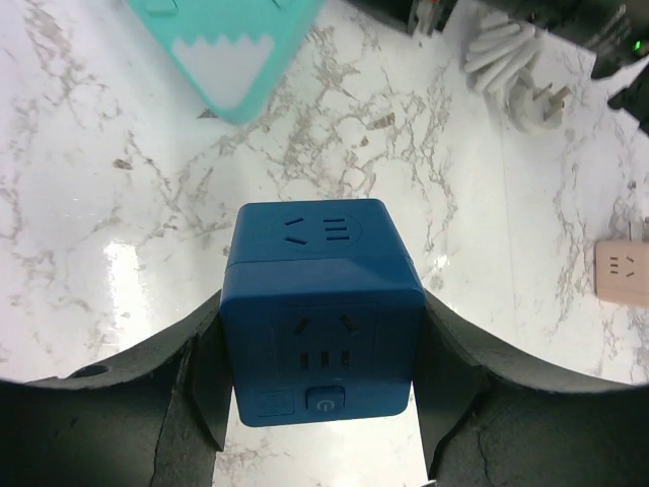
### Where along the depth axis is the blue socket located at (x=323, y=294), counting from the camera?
0.109 metres.

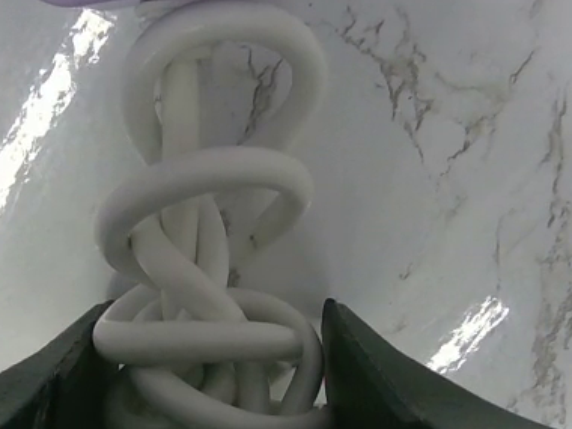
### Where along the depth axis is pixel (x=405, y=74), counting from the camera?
0.136 metres.

